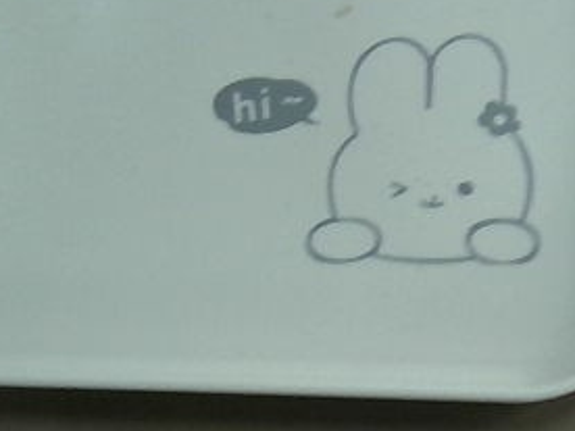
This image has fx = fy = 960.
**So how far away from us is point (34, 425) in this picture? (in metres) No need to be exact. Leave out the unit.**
0.27

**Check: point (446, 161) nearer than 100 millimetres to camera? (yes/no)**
no

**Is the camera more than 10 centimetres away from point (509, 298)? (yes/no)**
yes

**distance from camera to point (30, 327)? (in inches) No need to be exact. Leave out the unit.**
11

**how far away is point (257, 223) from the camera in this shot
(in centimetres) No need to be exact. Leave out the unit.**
27

